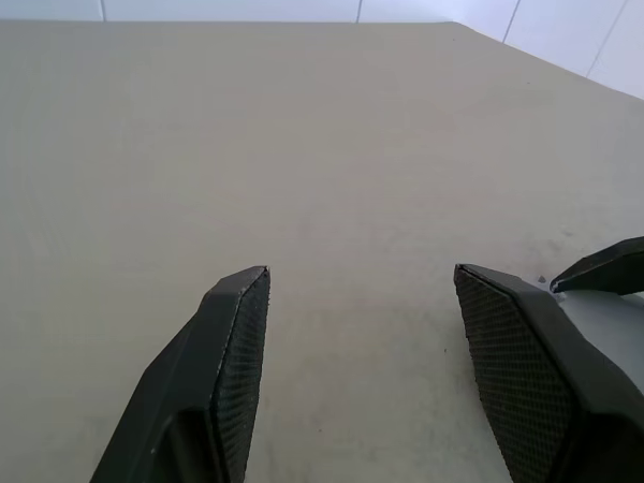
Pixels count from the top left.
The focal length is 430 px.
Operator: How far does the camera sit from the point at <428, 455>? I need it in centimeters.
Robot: 16.2 cm
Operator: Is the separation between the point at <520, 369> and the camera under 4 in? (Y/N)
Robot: Y
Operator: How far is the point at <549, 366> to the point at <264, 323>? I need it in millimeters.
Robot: 58 mm
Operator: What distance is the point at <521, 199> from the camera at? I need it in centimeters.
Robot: 31.6 cm
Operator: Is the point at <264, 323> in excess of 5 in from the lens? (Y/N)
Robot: N
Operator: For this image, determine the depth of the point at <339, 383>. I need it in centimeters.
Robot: 18.1 cm
